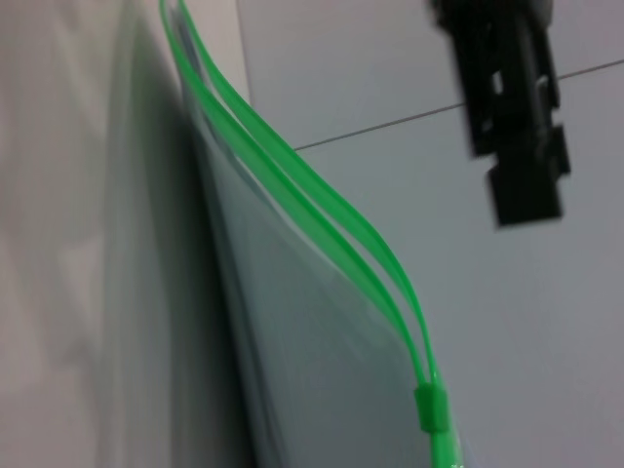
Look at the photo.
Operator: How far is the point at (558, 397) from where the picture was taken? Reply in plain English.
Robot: I'd say 45.1cm.
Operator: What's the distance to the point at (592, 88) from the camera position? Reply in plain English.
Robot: It's roughly 50.4cm from the lens.
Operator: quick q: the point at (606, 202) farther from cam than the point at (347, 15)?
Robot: No
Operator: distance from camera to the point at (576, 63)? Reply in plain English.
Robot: 51.2cm or so.
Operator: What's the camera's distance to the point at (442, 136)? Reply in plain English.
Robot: 52.0cm, roughly.
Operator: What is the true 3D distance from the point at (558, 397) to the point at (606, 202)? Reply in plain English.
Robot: Roughly 16.0cm in a straight line.
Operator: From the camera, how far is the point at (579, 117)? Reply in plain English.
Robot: Its depth is about 50.0cm.
